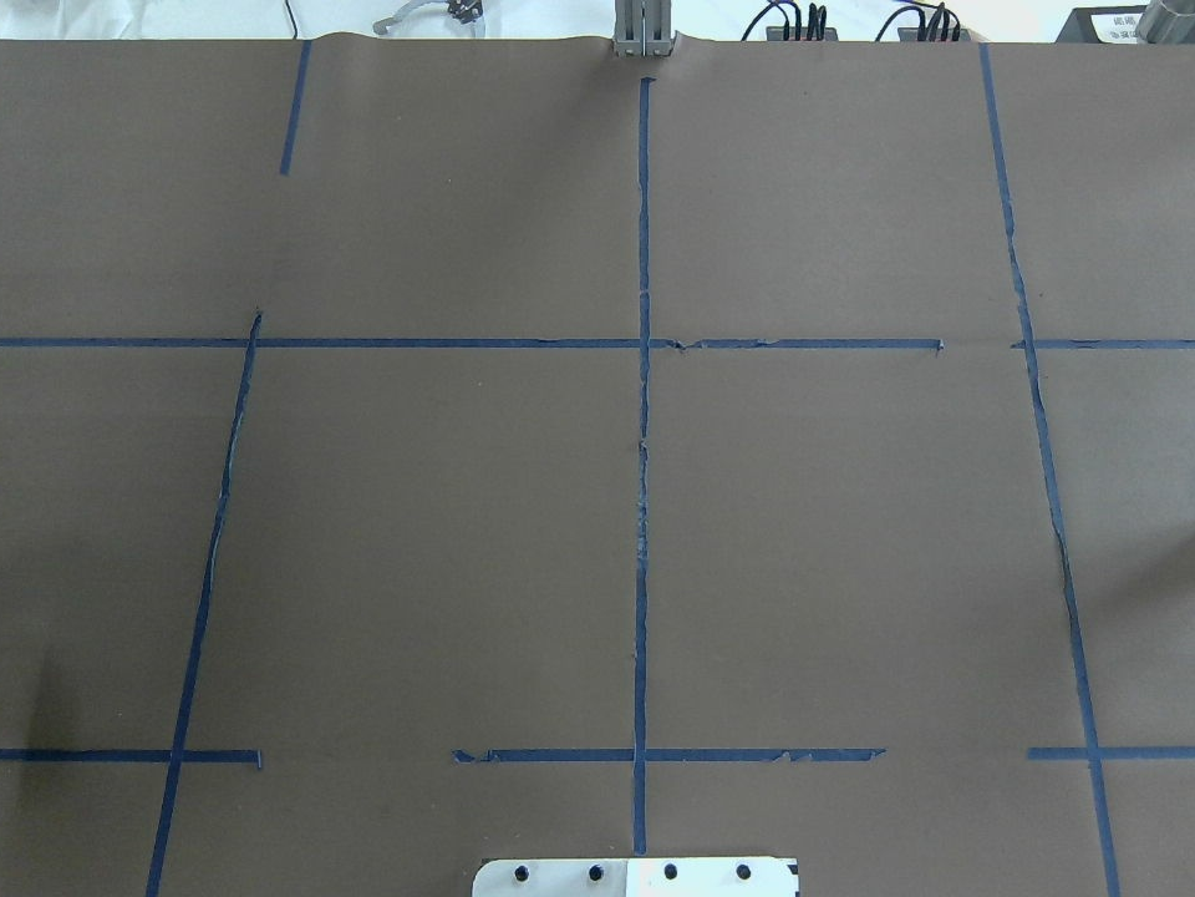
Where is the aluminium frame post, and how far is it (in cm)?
(641, 28), 99.1 cm
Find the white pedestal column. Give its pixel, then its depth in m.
(569, 876), 0.708 m
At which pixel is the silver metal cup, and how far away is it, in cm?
(1163, 21), 107.5 cm
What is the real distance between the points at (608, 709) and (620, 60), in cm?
73.2
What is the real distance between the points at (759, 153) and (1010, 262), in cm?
29.9
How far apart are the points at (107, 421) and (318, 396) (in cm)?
20.3
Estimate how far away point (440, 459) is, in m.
0.852
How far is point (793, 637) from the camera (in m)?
0.792
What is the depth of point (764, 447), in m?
0.856
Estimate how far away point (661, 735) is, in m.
0.761
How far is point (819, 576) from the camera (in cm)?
81.5
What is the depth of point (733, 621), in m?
0.796
